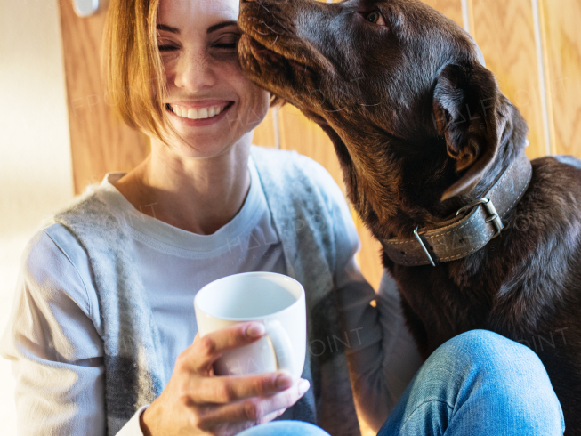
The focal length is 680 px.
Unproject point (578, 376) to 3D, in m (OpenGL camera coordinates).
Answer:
(0.38, -0.21, -0.96)

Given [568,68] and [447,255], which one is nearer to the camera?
[447,255]

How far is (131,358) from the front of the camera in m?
0.95

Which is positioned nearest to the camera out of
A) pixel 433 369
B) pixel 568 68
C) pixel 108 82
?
pixel 433 369

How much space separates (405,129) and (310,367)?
0.40 metres

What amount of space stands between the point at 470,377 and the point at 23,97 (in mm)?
1191

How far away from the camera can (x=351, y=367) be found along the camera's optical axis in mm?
1173

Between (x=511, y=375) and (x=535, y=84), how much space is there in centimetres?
80

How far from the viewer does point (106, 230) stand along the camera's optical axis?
3.20ft

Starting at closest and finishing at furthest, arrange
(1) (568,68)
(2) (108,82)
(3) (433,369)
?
(3) (433,369)
(2) (108,82)
(1) (568,68)

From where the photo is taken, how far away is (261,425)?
0.65m

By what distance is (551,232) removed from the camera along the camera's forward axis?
38.7 inches

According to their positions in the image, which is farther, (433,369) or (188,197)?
(188,197)

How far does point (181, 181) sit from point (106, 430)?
15.3 inches

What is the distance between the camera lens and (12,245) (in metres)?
1.58

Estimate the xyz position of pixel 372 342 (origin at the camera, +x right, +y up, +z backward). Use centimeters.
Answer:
(13, -21, -117)

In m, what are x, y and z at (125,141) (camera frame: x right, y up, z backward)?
(-0.36, 0.17, -1.46)

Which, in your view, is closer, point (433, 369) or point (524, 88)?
point (433, 369)

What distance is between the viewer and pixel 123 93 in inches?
40.1

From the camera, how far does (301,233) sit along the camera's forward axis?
1.13 metres

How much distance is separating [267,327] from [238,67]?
1.60ft

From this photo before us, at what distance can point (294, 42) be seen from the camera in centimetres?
92

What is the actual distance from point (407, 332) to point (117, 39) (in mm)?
660
